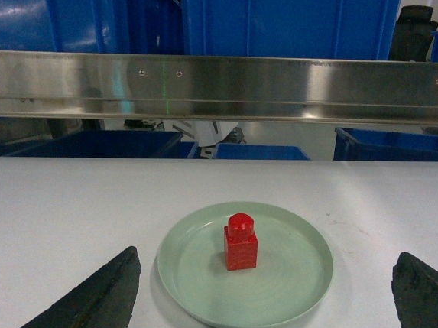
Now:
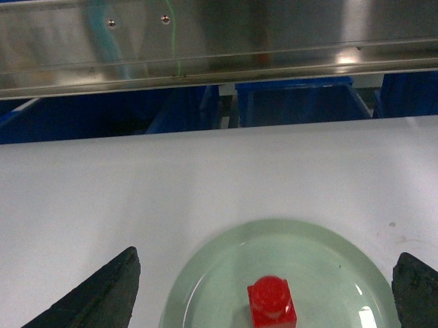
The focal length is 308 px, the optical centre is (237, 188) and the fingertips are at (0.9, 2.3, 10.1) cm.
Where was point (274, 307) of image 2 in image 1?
[243, 231]
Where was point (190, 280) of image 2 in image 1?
[179, 236]
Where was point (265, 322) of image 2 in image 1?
[236, 244]
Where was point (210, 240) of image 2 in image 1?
[196, 211]
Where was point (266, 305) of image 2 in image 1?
[237, 229]
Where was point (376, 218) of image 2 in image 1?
[316, 211]
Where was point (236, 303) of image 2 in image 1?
[213, 252]
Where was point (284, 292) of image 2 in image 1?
[251, 224]
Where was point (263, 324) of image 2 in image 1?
[234, 247]
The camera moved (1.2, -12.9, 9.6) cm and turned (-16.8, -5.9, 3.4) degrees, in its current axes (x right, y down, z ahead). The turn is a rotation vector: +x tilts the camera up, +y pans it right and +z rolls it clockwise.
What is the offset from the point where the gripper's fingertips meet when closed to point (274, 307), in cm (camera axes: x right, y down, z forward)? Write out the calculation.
Match in image 1: (243, 231)
Lens distortion: small
With the camera's turn undone = (243, 231) rotated by (16.8, 5.9, -3.4) degrees = (275, 139)
Parallax in y = 139 - 307 = -168 px
Pixels from centre = 139 - 188 = -49 px
Depth = (focal length × move down - pixels from centre × move ahead) / parallax = (308 × (-12.9) - (-49) × 9.6) / (-168) = (-3973.2 - (-470.4)) / (-168) = -3502.8 / (-168) = 20.9 cm
Right of the camera = (x - centre x) × depth / focal length = (274 - 237) × 20.9 / 308 = 2.5 cm
Down from the camera = (y - centre y) × depth / focal length = (307 - 188) × 20.9 / 308 = 8.1 cm
Offset = (right, down, depth) - fingertips = (2.5, 8.1, 20.9) - (0.9, 2.3, 10.1) = (1.6, 5.8, 10.8) cm
Would the fingertips close on that exact spot? no
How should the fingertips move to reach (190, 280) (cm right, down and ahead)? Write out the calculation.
Match in image 1: (179, 236)
Lens distortion: small
With the camera's turn undone = (179, 236) rotated by (16.8, 5.9, -3.4) degrees = (212, 147)
Parallax in y = 147 - 280 = -133 px
Pixels from centre = 147 - 188 = -41 px
Depth = (focal length × move down - pixels from centre × move ahead) / parallax = (308 × (-12.9) - (-41) × 9.6) / (-133) = (-3973.2 - (-393.6)) / (-133) = -3579.6 / (-133) = 26.9 cm
Right of the camera = (x - centre x) × depth / focal length = (190 - 237) × 26.9 / 308 = -4.1 cm
Down from the camera = (y - centre y) × depth / focal length = (280 - 188) × 26.9 / 308 = 8.0 cm
Offset = (right, down, depth) - fingertips = (-4.1, 8.0, 26.9) - (0.9, 2.3, 10.1) = (-5.0, 5.7, 16.8) cm
Would the fingertips close on that exact spot? no
